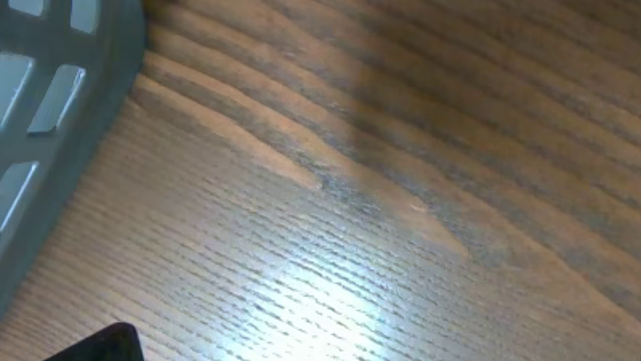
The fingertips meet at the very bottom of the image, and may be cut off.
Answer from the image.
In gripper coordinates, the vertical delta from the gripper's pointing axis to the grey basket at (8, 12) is 5 centimeters up.
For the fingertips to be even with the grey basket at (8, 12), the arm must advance 5 centimeters.
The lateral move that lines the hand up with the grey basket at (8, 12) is 9 centimeters to the left.
